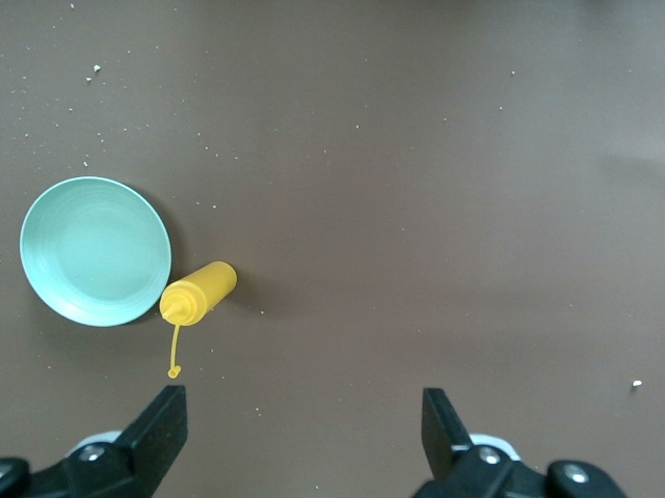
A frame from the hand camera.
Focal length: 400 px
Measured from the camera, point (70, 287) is 54.6cm away.
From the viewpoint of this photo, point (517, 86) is 51.2cm away.
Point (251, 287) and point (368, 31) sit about 36.6cm from each other.
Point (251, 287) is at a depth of 55.2cm.
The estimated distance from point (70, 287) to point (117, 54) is 31.6cm.
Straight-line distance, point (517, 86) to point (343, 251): 31.0cm.
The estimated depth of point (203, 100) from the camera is 51.6cm.
